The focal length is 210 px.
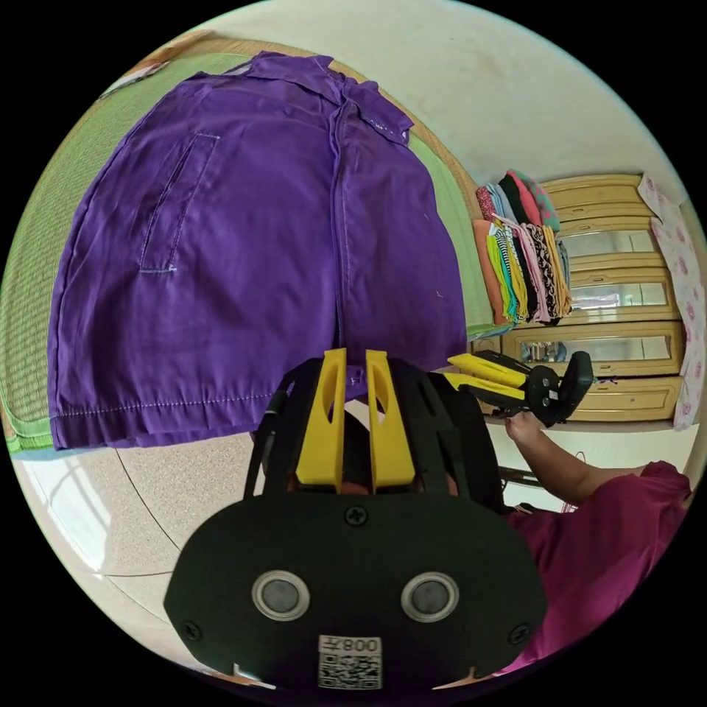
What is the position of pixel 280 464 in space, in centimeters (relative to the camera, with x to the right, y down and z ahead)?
(-2.7, 3.6, 6.4)

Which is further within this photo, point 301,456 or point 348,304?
point 348,304

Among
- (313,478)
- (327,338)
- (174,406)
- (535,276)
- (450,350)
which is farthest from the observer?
(535,276)

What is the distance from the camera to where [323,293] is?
0.24m

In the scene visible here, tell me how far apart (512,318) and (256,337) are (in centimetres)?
109.0

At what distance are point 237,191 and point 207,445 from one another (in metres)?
0.95

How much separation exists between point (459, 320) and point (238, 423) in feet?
1.71

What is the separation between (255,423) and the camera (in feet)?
0.60

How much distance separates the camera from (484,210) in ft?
3.68

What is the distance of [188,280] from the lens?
0.15m

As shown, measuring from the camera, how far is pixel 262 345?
19.1 centimetres

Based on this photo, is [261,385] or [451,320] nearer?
[261,385]

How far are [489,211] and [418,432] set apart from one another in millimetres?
1773

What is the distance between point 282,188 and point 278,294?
0.15m

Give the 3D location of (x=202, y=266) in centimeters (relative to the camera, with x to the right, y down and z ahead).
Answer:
(-14.8, -9.0, 15.5)

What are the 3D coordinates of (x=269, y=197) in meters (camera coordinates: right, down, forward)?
(-0.107, -0.201, 0.195)

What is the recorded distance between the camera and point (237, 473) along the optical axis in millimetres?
825

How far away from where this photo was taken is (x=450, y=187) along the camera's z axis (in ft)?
2.47

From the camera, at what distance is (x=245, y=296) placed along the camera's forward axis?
18.2 cm

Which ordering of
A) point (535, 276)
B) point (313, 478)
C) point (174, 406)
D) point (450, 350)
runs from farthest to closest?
point (535, 276) → point (450, 350) → point (174, 406) → point (313, 478)

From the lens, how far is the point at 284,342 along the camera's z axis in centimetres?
20.7

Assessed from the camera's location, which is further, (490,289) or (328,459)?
(490,289)

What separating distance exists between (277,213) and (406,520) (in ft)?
0.96
